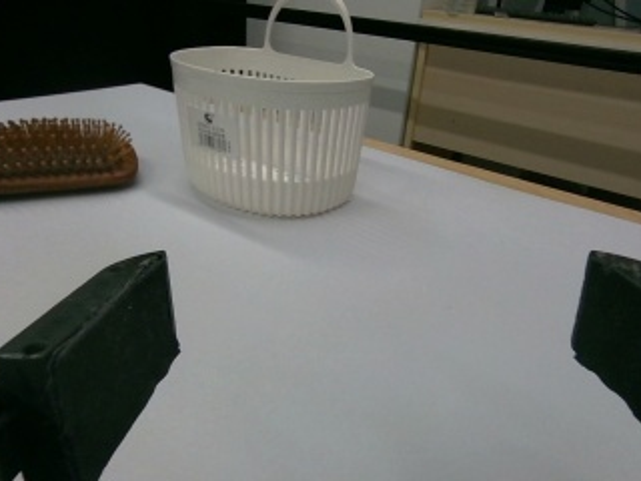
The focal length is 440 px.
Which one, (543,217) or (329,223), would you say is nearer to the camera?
(329,223)

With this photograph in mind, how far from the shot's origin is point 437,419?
0.600 feet

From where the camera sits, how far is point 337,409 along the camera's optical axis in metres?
0.185

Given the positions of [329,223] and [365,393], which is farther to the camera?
[329,223]

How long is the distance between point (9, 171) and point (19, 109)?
0.260 meters

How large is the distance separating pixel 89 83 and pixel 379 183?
1.416 meters

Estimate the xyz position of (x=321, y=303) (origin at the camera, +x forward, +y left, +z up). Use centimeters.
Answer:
(24.7, -0.1, -3.6)

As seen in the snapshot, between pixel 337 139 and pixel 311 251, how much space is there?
84 millimetres

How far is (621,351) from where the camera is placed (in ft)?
0.257

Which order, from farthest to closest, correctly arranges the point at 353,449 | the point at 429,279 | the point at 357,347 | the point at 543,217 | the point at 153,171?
the point at 153,171 > the point at 543,217 > the point at 429,279 > the point at 357,347 > the point at 353,449

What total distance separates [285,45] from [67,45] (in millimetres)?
732

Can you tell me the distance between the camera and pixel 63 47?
4.459 ft

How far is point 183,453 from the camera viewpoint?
163mm

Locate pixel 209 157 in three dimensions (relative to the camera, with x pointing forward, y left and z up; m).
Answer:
(0.322, 0.081, 0.061)

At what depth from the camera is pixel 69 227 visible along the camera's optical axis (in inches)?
11.80

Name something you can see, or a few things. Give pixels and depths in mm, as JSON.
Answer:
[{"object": "hairbrush", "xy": [35, 155], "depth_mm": 342}, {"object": "basket", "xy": [271, 141], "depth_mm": 299}]

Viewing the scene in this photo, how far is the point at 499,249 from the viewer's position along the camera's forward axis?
0.313 metres

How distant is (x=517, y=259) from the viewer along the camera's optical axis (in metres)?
0.304
